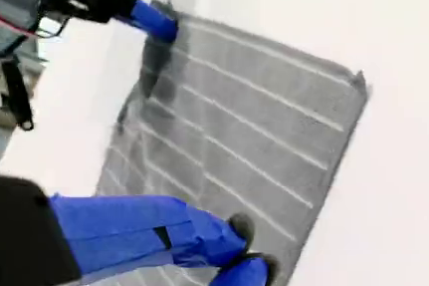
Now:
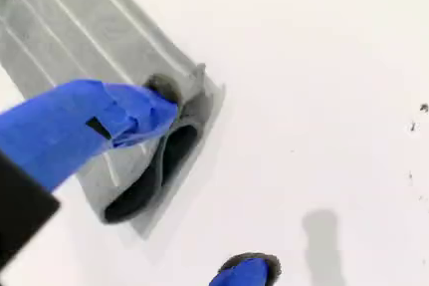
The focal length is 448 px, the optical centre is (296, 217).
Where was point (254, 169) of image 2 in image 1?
[383, 232]
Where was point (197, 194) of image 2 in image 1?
[322, 261]
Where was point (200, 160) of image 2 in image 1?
[323, 227]
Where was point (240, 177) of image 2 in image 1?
[368, 241]
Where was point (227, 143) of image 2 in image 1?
[351, 207]
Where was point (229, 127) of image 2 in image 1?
[352, 191]
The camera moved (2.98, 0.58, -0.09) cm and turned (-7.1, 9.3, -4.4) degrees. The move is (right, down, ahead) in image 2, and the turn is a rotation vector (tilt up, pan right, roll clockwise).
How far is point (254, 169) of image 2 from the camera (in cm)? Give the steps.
Same point in image 1: (383, 232)
Lens distortion: small
With the camera's turn undone = (383, 232) rotated by (7.1, -9.3, 4.4) degrees = (310, 180)
Shift in x = 310 - 254 = 56 px
Pixels from centre = 310 - 296 = 14 px
Depth = (focal length · move right - pixels from centre · move ahead) / shift = (448 · 2.98 - 14 · (-0.09)) / 56 = (1335.04 - (-1.26)) / 56 = 1336.3 / 56 = 23.9 cm
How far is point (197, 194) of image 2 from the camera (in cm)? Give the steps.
Same point in image 1: (322, 261)
Lens distortion: small
With the camera's turn undone = (322, 261) rotated by (7.1, -9.3, 4.4) degrees = (248, 204)
Shift in x = 248 - 197 = 51 px
Pixels from centre = 248 - 296 = -48 px
Depth = (focal length · move right - pixels from centre · move ahead) / shift = (448 · 2.98 - (-48) · (-0.09)) / 51 = (1335.04 - 4.32) / 51 = 1330.72 / 51 = 26.1 cm
